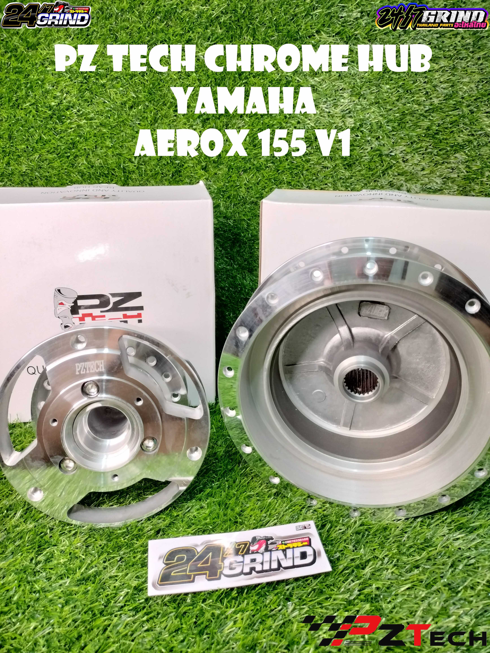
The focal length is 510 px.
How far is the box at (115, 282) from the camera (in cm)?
51.4
